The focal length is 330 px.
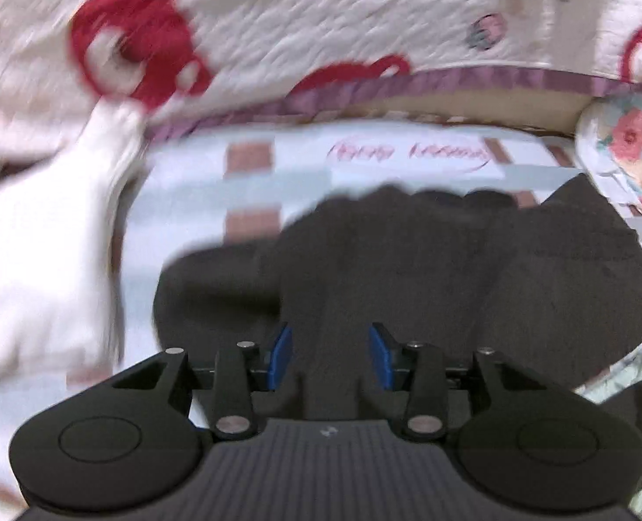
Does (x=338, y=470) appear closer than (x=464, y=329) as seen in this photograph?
Yes

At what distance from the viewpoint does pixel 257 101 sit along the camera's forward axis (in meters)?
0.457

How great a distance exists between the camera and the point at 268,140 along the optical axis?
467 millimetres

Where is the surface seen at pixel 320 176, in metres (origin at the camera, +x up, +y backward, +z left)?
(0.115, -0.438, 0.001)

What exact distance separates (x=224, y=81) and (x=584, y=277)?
60.7cm

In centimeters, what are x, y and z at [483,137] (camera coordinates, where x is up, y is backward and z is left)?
(22.9, -52.8, -30.1)

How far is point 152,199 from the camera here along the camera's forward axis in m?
0.399

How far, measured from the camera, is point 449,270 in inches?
12.90

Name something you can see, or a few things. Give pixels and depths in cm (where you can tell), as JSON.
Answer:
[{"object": "floral quilt", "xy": [634, 142]}, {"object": "dark brown cable-knit sweater", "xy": [433, 264]}, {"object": "folded white garment", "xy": [48, 255], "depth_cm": 25.9}]

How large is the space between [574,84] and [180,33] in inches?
27.59

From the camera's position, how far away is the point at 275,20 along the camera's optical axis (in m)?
0.347

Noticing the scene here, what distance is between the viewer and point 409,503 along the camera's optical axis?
41 mm

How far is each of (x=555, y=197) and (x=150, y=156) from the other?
659 millimetres

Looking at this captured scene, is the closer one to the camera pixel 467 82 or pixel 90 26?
pixel 90 26

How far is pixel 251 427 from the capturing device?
0.061m

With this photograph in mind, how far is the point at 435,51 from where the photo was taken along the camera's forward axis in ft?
1.360

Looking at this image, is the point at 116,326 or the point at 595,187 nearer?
the point at 116,326

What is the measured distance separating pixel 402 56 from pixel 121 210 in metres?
0.467
